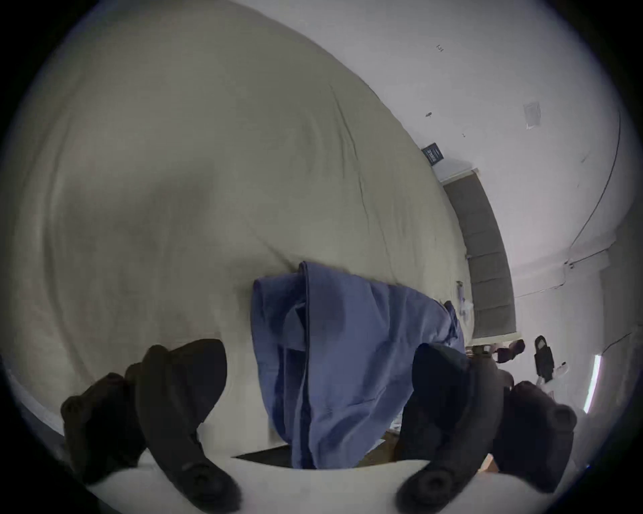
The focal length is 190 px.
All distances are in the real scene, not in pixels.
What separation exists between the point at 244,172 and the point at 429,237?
19.39 inches

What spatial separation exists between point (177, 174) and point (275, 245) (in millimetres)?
95

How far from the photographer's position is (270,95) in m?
0.18

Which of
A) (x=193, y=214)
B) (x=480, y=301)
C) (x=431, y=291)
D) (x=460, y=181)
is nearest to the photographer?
(x=193, y=214)

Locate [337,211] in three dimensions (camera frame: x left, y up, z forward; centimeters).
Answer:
(-1.8, 5.3, 21.0)

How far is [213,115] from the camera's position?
126 millimetres

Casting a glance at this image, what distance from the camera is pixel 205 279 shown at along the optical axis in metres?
0.11

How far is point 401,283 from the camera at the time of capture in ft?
0.93

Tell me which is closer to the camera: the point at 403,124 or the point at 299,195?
the point at 299,195

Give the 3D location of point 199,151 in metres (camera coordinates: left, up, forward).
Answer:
(0.097, 0.085, 0.116)

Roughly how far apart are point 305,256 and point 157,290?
119 mm

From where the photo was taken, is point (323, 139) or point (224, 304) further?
point (323, 139)

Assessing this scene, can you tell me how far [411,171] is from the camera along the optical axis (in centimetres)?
53.7

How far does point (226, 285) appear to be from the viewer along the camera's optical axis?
0.383ft

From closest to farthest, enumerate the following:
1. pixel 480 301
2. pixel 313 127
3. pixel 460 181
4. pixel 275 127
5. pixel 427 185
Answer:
pixel 275 127, pixel 313 127, pixel 427 185, pixel 480 301, pixel 460 181

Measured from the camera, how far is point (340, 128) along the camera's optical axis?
0.27 metres

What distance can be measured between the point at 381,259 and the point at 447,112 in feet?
3.87

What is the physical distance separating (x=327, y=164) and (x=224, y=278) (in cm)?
17.9

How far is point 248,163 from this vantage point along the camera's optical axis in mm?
145

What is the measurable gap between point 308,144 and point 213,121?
11.3cm

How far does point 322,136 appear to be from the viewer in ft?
0.74

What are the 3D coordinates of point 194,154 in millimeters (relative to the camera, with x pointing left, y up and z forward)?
(99, 81, 113)
